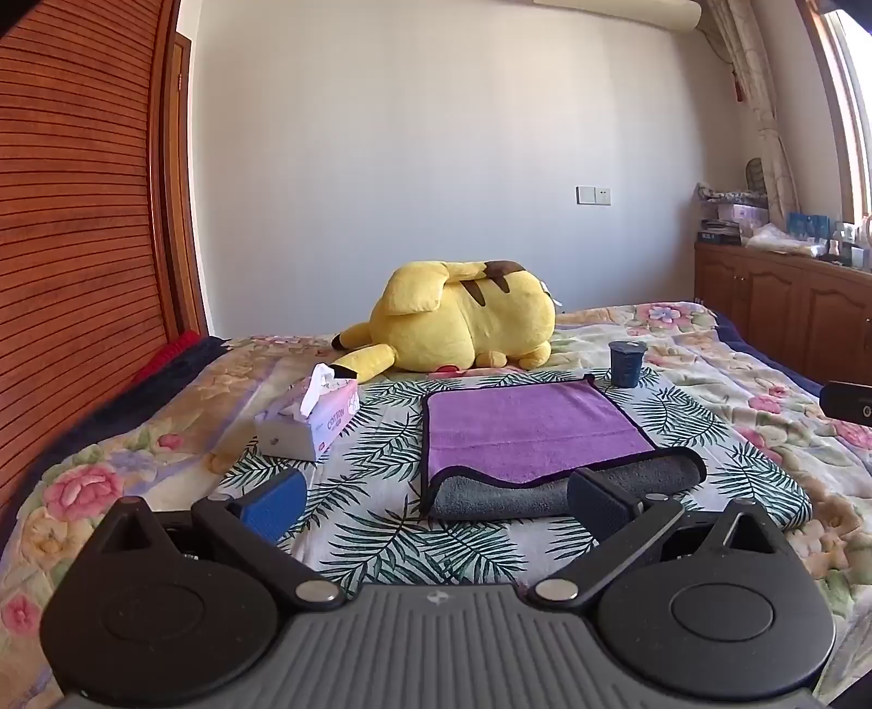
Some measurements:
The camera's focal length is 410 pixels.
Question: Roughly where is the dark blue cup relative to the camera, in centimetres? Use x right, y up, z forward for the axes and give x, y, z.
Answer: (30.6, 3.6, 61.2)

Question: x, y, z in centimetres of the yellow plush toy relative to the camera (x right, y up, z forward)?
Answer: (9.8, 12.8, 80.3)

